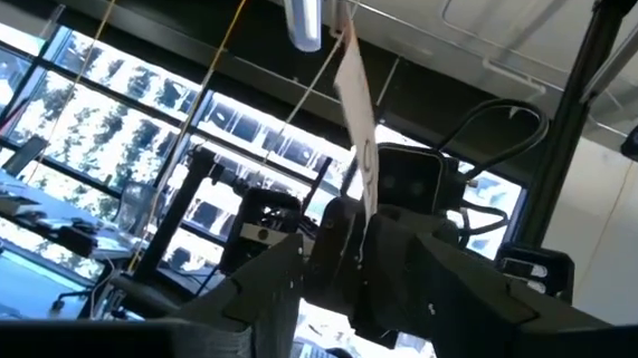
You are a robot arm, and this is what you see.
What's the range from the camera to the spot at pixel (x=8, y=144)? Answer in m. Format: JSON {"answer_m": 3.24}
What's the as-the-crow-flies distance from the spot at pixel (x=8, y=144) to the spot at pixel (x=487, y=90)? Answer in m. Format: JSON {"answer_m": 4.26}
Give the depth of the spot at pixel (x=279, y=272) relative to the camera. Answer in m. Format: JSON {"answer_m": 0.08}
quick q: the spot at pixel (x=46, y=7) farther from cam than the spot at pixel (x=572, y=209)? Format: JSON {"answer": true}
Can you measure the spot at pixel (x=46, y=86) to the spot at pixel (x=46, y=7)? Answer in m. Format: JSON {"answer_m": 0.74}
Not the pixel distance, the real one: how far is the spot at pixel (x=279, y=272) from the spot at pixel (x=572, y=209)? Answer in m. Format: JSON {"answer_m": 3.50}
